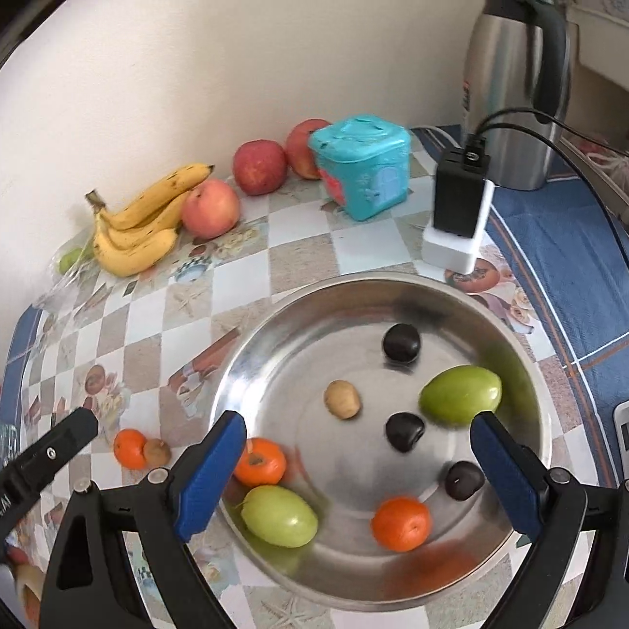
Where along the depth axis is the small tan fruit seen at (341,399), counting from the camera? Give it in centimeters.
19.2 centimeters
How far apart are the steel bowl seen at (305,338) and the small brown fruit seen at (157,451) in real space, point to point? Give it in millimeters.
161 millimeters
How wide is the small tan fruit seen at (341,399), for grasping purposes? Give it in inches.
1.1 inches
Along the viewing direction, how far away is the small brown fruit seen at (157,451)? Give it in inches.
7.6 inches
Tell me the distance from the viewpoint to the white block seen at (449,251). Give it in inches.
9.1 inches
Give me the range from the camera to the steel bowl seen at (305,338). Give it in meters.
0.230 meters
